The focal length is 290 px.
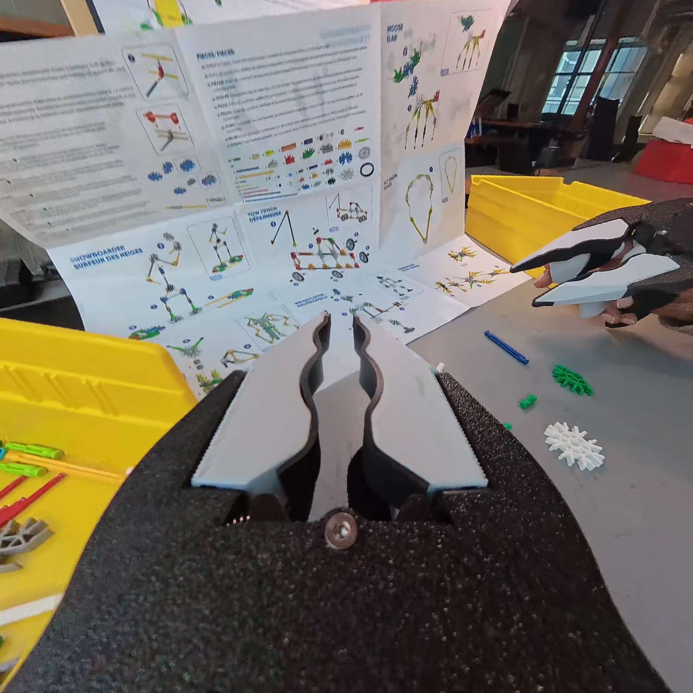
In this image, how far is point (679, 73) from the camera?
4.18 metres

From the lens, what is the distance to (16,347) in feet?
0.47

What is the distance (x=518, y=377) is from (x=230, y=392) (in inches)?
11.09

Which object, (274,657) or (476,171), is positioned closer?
(274,657)

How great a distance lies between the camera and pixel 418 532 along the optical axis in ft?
0.17

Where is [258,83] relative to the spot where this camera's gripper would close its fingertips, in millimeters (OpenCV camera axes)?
(-78, -219, 106)

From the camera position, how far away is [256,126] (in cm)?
27.8

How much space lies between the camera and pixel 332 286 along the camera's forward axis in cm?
39.6

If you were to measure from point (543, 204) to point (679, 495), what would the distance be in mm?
379

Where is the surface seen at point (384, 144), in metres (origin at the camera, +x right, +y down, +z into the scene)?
(0.048, -0.254, 0.366)

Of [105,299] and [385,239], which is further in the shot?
[385,239]

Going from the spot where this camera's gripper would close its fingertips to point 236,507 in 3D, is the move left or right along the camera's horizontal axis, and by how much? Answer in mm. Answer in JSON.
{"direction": "left", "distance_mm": 23}

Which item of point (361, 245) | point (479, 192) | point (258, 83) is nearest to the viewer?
point (258, 83)

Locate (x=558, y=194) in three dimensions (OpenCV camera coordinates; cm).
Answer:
(44.2, -31.7, 60.7)

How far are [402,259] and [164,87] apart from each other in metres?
0.34

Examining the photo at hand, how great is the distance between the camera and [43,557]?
14.9 cm

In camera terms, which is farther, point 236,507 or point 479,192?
point 479,192

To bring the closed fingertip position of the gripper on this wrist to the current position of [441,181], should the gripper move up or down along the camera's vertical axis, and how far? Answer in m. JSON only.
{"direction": "up", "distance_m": 0.242}

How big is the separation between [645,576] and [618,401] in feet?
0.50

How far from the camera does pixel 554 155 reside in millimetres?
1015

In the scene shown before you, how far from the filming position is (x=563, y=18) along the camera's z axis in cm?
416.6

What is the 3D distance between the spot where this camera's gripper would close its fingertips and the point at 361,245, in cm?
31.9

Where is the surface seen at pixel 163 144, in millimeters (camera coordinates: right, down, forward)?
(-161, -177, 256)

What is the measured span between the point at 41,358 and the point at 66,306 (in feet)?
0.79

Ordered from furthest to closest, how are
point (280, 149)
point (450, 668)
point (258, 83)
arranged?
point (280, 149), point (258, 83), point (450, 668)

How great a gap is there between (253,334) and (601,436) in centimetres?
32.2

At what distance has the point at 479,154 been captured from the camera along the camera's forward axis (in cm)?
286.2
